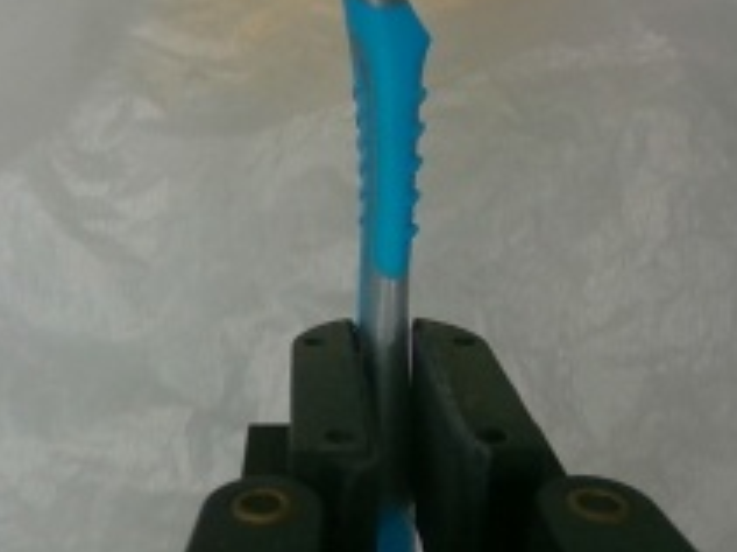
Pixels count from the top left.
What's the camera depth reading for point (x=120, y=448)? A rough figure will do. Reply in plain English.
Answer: 153 mm, roughly.
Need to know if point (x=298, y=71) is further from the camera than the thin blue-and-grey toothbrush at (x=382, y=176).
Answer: yes
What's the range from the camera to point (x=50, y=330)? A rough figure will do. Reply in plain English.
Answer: 162 mm, roughly.
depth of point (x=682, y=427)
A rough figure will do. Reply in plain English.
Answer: Close to 156 mm.
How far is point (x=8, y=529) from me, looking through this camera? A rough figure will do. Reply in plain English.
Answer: Maybe 147 mm.
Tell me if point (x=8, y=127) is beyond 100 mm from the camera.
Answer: yes
